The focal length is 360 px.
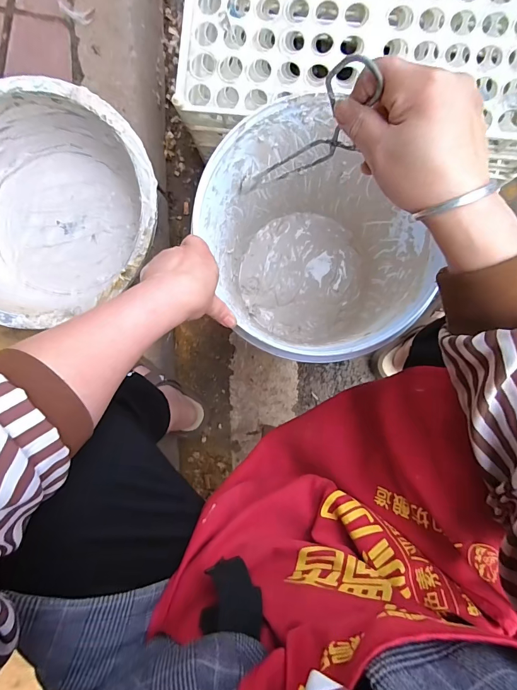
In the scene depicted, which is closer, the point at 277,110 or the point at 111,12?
the point at 277,110

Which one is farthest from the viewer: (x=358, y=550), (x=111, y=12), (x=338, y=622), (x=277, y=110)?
(x=111, y=12)

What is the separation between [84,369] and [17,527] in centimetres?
10.6

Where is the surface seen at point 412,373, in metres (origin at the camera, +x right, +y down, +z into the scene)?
(0.166, 0.031, 0.386)

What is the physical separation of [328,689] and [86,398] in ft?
0.675

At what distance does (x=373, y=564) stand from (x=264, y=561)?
0.095m

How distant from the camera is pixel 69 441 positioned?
0.766 ft

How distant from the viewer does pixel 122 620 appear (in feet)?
0.960

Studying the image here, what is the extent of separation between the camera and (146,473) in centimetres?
33.5

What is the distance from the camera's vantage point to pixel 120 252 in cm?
67.7

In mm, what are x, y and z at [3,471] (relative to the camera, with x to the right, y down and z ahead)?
(-140, 70, 197)

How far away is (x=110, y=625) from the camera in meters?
0.288

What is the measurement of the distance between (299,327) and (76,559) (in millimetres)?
568

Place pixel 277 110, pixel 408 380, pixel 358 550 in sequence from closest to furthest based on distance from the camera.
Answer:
1. pixel 358 550
2. pixel 408 380
3. pixel 277 110

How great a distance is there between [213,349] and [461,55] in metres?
0.657

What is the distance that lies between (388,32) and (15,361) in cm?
69.3

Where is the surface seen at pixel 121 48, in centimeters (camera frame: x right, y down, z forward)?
(-25.7, -55.7, 67.1)

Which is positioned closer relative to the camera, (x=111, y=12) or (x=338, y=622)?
(x=338, y=622)

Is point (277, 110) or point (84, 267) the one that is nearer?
point (277, 110)

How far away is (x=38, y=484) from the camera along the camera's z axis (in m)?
0.217

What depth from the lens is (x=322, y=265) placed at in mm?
738

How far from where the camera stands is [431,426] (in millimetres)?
340

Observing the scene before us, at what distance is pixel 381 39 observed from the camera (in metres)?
0.557
